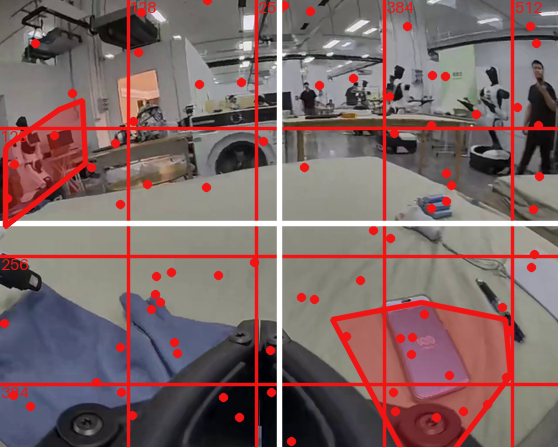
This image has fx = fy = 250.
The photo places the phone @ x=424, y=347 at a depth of 0.246 metres.
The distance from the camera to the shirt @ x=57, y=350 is 0.241 metres.
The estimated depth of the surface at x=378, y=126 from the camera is 1.632 metres.
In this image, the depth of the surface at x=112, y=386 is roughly 0.215 metres.
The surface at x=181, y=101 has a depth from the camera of 5.558 metres.
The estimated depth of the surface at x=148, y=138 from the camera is 1.583 metres.
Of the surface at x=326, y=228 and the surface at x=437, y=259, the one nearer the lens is the surface at x=437, y=259.
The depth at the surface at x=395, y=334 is 0.272 metres.
